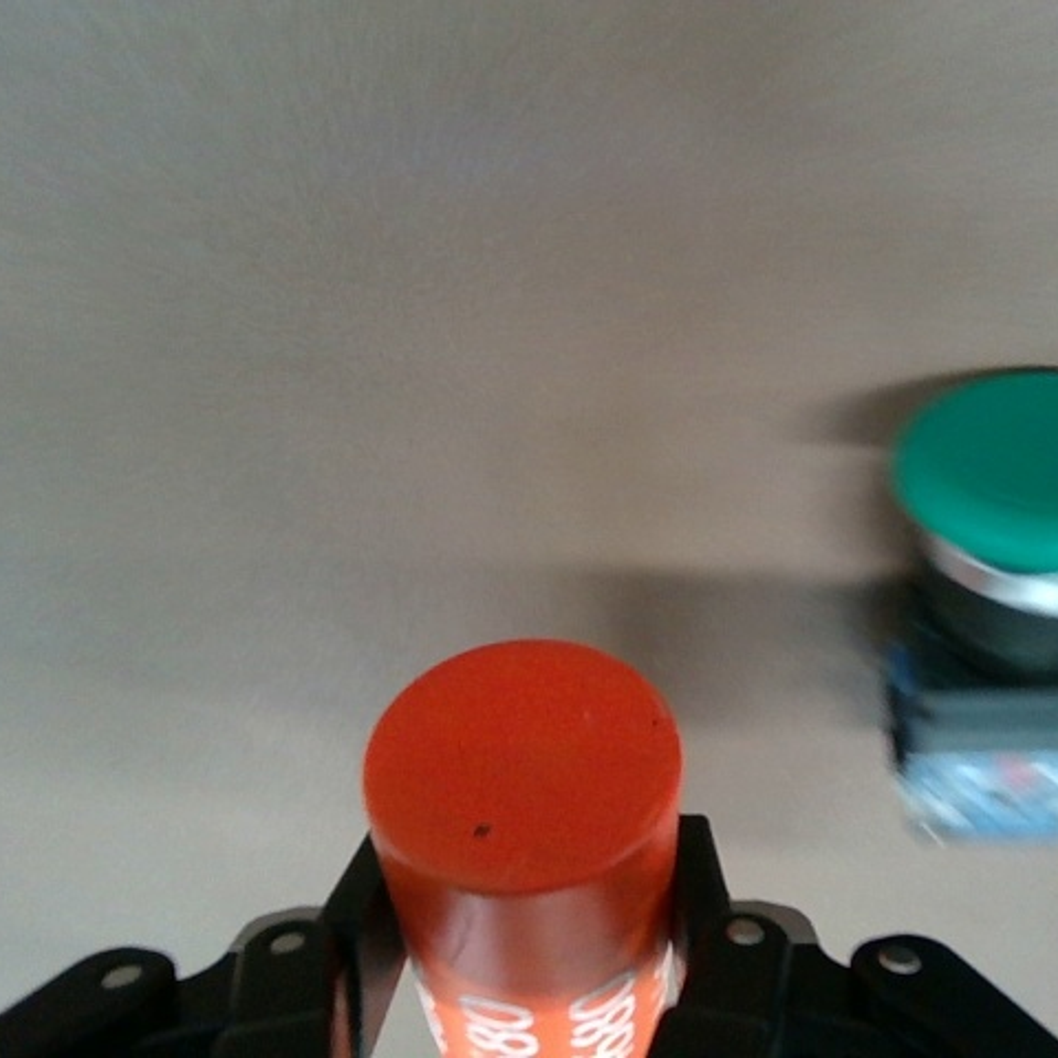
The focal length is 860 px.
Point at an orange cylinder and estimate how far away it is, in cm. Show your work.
Pixel: (523, 772)
Endpoints: (375, 848), (675, 848)
Apparent size = 675 - 375 = 300 px
Real size ≈ 4.1 cm
Depth = focal length * real size / apparent size = 860 * 4.1 / 300 = 11.8 cm
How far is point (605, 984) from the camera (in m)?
0.119
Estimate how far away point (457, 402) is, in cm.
13.8
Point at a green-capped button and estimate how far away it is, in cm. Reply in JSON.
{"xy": [1045, 472], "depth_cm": 11.0}
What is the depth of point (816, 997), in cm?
10.8
